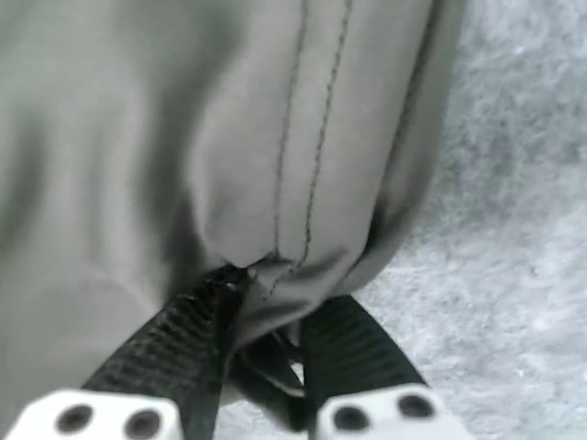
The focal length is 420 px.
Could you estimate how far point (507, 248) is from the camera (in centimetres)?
11.3

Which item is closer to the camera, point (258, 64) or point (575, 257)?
point (258, 64)

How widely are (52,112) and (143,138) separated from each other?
26mm

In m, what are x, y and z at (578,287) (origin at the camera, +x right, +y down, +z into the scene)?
(0.084, 0.021, 0.121)

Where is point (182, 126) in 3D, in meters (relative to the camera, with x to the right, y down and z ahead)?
(-0.026, -0.022, 0.103)

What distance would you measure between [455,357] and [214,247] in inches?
3.39

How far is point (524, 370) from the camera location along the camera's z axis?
14.0 cm

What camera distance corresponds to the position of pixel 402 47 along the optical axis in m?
0.086

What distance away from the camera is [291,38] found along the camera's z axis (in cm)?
9.0

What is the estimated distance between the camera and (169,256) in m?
0.122

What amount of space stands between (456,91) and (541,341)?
0.091 meters

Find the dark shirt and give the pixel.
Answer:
(184, 137)

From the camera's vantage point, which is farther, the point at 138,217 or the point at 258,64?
the point at 138,217

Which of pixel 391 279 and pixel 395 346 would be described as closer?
pixel 395 346

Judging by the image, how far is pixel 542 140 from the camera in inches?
3.79

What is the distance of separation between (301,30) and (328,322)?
0.217 feet

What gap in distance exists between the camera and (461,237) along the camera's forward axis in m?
0.112

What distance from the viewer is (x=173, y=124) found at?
0.103 metres
